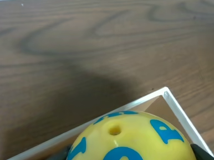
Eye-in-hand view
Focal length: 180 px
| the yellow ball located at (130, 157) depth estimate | 0.067 m. |
